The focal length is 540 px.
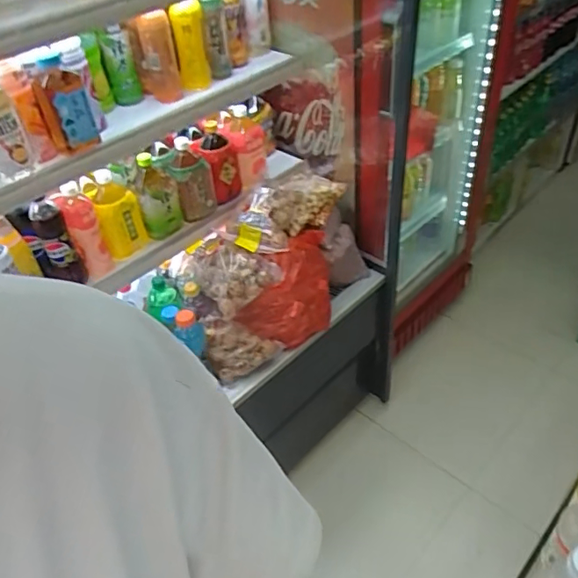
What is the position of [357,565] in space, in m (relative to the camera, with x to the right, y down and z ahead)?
(0.212, 0.851, 1.648)

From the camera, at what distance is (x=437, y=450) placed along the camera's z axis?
1.929 m

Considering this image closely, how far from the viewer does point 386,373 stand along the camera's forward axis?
1887 mm

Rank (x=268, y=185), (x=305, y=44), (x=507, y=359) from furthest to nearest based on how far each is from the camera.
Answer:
(x=507, y=359)
(x=305, y=44)
(x=268, y=185)

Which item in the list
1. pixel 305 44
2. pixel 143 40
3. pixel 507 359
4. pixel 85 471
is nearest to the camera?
pixel 85 471

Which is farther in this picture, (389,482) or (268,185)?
(389,482)

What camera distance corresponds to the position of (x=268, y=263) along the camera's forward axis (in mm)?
1280

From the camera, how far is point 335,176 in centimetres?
149.6

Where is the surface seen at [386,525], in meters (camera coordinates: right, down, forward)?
(0.310, 0.750, 1.696)

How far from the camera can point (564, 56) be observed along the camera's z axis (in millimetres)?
2166

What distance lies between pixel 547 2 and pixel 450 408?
1.467 metres

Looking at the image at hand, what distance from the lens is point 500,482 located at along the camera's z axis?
71.60 inches

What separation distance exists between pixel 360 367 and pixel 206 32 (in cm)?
105.5

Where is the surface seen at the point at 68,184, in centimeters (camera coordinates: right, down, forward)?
(-45.5, -21.6, 110.3)

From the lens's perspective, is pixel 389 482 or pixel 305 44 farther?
pixel 389 482

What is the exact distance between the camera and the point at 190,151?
1280 millimetres

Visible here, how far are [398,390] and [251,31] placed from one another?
141.5 centimetres

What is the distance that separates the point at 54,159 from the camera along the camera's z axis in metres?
1.034

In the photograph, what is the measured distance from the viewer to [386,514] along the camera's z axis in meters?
1.708

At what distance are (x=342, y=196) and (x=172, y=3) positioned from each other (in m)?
0.620

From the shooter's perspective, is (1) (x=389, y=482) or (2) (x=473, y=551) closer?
(2) (x=473, y=551)

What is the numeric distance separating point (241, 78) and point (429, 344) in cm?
132.1

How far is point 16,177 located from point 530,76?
1944mm
